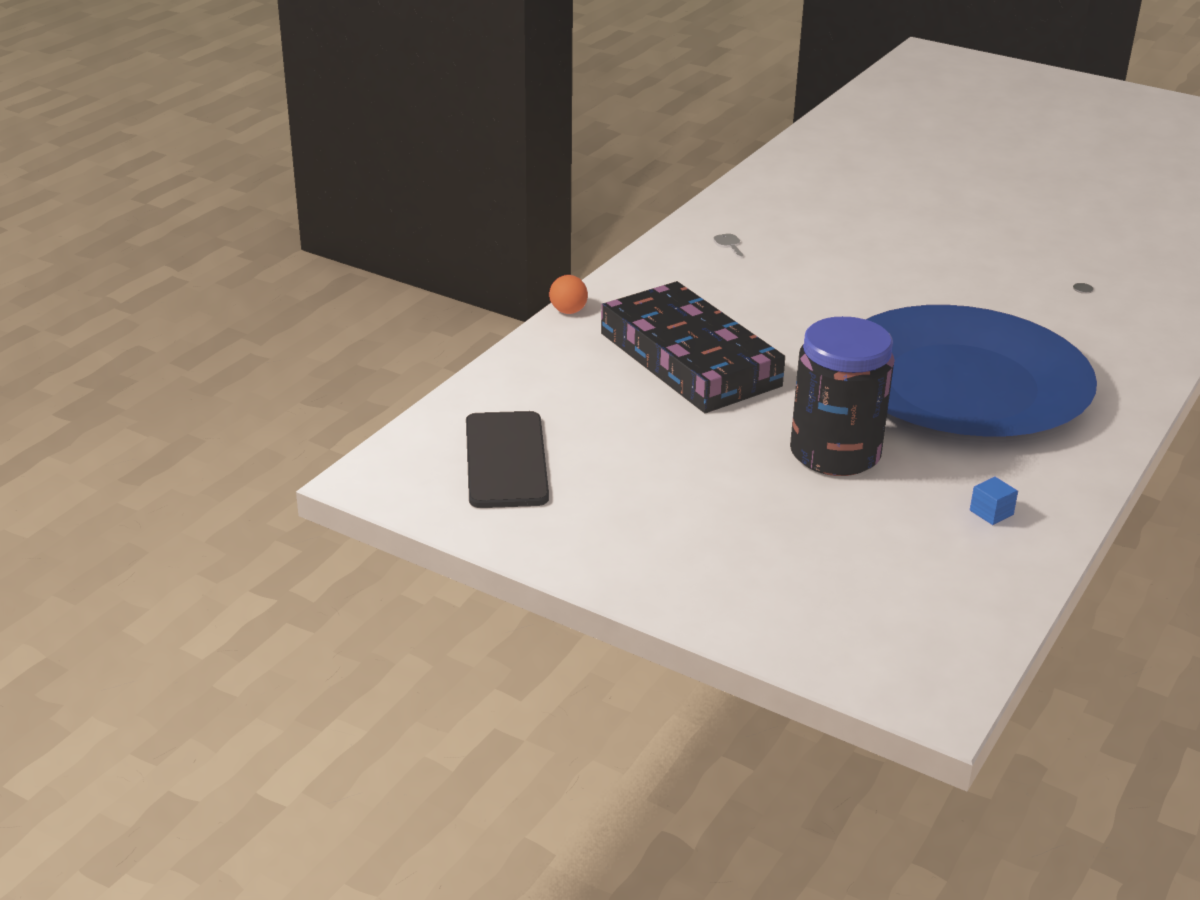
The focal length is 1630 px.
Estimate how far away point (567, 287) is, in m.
1.66
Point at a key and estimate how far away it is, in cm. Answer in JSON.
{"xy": [728, 243], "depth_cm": 182.2}
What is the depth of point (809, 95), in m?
3.40
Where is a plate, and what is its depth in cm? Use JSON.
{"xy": [983, 371], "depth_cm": 159.7}
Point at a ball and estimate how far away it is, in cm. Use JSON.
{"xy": [568, 294], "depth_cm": 166.1}
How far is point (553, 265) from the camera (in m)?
2.93
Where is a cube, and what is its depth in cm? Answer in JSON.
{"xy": [993, 500], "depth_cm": 137.9}
